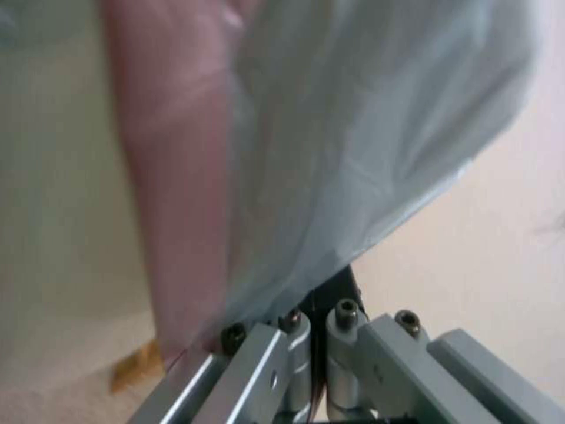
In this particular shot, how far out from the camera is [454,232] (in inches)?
25.27

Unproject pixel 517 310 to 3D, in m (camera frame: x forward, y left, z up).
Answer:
(0.588, -0.485, -0.153)

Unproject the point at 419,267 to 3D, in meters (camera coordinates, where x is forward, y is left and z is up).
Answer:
(0.655, -0.311, -0.095)

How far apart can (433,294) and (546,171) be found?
0.301 meters

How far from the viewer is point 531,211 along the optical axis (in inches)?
23.67

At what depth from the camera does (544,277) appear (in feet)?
1.905

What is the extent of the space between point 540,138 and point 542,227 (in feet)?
0.472

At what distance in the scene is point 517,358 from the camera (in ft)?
1.893

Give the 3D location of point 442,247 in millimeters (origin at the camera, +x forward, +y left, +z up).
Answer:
(646, -359, -60)

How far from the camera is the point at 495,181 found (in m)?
0.629

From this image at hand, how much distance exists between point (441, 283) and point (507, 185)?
8.46 inches

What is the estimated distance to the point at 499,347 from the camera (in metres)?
0.589

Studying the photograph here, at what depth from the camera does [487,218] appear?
0.626 m

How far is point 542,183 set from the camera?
60.1cm

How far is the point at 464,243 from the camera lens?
2.077 ft
